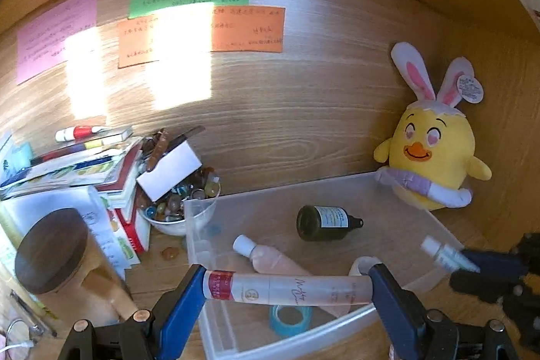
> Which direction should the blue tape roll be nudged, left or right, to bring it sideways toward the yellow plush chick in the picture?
right
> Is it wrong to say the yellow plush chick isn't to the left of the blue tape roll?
no
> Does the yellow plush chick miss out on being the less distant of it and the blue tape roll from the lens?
yes
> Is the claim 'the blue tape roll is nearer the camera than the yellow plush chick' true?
yes
